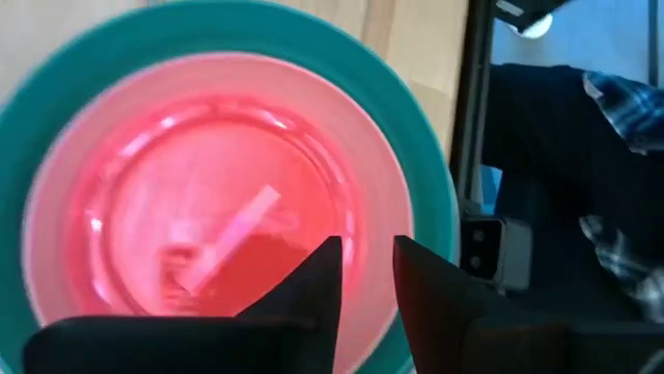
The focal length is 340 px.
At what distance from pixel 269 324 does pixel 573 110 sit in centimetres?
73.9

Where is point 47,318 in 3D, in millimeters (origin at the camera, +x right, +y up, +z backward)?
(-126, -56, -145)

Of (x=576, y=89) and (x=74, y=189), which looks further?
(x=576, y=89)

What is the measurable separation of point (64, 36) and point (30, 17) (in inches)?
0.75

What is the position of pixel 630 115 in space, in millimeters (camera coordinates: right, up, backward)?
(500, 126, -563)

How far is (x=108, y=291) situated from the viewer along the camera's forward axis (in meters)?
0.162

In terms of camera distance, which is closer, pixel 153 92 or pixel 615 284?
pixel 153 92

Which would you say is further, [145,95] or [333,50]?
[333,50]

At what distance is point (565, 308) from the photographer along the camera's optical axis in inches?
21.02

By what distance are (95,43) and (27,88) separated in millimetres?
36

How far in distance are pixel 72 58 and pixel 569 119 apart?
70.9 centimetres

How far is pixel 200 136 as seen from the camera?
19.0 centimetres

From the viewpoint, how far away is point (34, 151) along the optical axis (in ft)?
0.510

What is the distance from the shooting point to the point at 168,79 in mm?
174

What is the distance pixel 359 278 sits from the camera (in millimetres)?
203

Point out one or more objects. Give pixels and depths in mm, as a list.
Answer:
- plaid sleeve [623,249]: 533 mm

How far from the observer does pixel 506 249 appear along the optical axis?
8.32 inches

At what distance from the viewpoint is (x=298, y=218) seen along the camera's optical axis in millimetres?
207
